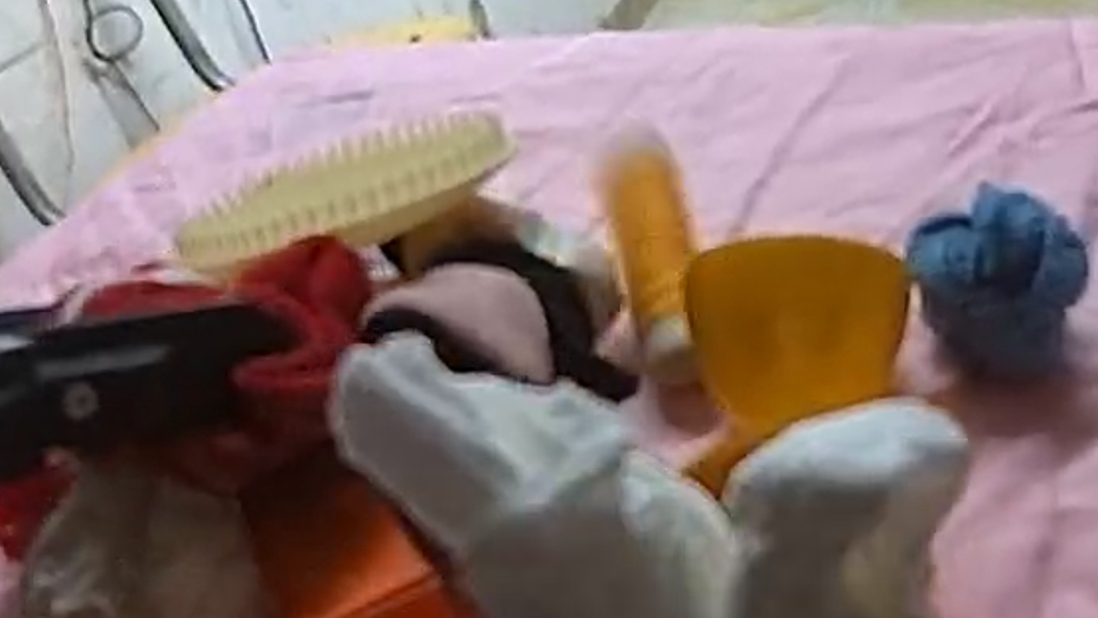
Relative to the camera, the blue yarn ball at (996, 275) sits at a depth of 20.8 cm.
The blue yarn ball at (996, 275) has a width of 3.1 cm.
